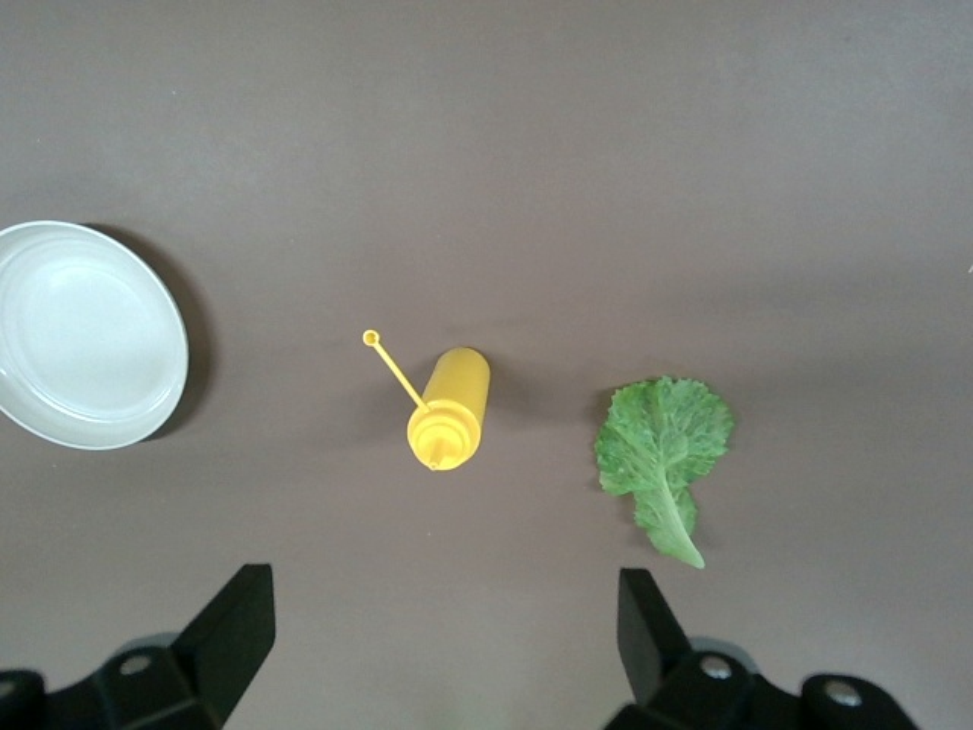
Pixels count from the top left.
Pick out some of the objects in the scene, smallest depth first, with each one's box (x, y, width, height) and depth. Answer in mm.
- yellow squeeze bottle: [363, 330, 127, 140], 363 mm
- green lettuce leaf: [594, 377, 139, 190], 493 mm
- white plate: [0, 222, 189, 228], 514 mm

